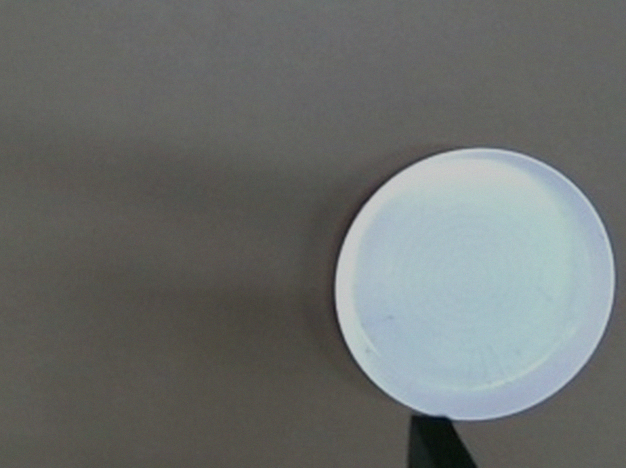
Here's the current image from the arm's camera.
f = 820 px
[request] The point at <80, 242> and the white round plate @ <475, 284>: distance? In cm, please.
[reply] about 26.8 cm
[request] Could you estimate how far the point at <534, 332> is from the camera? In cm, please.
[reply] about 58.1 cm
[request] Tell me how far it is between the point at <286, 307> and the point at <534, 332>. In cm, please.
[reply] about 17.0 cm
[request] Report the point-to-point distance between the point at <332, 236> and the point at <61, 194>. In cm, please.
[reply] about 18.4 cm
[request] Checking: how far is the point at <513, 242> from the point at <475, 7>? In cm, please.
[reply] about 15.9 cm
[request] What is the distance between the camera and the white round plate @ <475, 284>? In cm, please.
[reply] about 57.0 cm
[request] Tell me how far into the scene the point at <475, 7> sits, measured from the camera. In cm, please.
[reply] about 53.4 cm
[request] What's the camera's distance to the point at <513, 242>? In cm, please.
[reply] about 56.6 cm
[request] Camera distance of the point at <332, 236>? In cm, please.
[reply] about 55.8 cm
